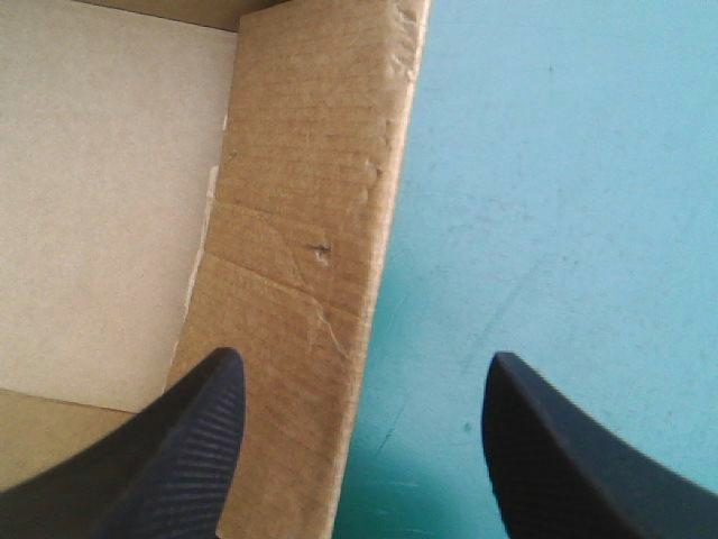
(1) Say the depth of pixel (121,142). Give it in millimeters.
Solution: It's 245 millimeters away.
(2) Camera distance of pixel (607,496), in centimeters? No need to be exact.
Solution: Roughly 7 centimeters from the viewpoint.
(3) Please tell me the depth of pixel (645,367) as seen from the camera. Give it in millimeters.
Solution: 258 millimeters, roughly.
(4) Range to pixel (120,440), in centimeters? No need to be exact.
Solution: 8 centimeters from the camera.
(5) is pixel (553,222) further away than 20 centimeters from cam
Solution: Yes
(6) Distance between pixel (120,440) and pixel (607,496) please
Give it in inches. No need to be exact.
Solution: 3 inches
